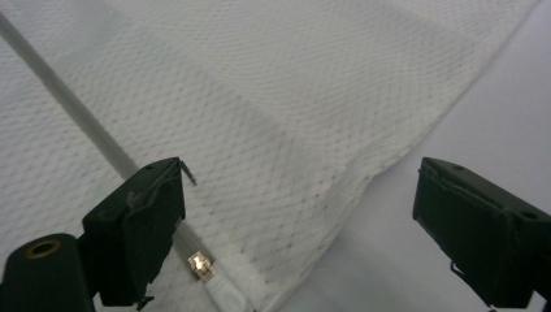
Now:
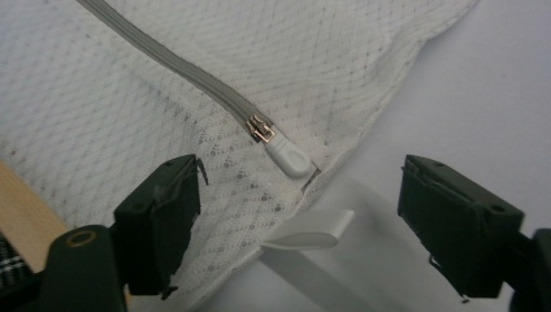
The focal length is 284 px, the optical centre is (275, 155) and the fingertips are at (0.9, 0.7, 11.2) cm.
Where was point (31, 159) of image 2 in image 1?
out of view
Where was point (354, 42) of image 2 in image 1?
[310, 167]
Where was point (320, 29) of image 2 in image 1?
[278, 153]
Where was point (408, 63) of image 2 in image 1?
[354, 200]
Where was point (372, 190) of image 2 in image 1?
out of view
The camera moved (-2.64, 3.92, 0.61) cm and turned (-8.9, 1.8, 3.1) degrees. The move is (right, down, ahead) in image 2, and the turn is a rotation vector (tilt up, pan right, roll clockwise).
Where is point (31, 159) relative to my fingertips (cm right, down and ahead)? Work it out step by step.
Match in image 1: out of view, so can't triangulate
Depth ≈ 13.2 cm
Right of the camera ≈ -11.5 cm
Down from the camera ≈ 0.2 cm
From the fingertips = (right, down, depth) − fingertips = (-11.5, 0.2, 13.2) − (0.9, 0.7, 11.2) = (-12.4, -0.5, 2.0) cm
Between the fingers? no
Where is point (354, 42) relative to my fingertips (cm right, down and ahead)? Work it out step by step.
Match in image 1: (310, 167)
Lens distortion: small
Without the rotation = (310, 167) rotated by (8.9, -1.8, -3.1) degrees = (301, 121)
Shift in y = 121 − 42 = 79 px
Pixels from centre = 121 − 155 = -34 px
Depth = (focal length × move down − pixels from centre × move ahead) ÷ shift = (284 × 3.92 − (-34) × 0.61) ÷ 79 = (1113.28 − (-20.74)) ÷ 79 = 1134.02 ÷ 79 = 14.4 cm
Right of the camera = (x − centre x) × depth ÷ focal length = (354 − 275) × 14.4 ÷ 284 = 4.0 cm
Down from the camera = (y − centre y) × depth ÷ focal length = (42 − 155) × 14.4 ÷ 284 = -5.7 cm
From the fingertips = (right, down, depth) − fingertips = (4.0, -5.7, 14.4) − (0.9, 0.7, 11.2) = (3.1, -6.4, 3.2) cm
Between the fingers? no
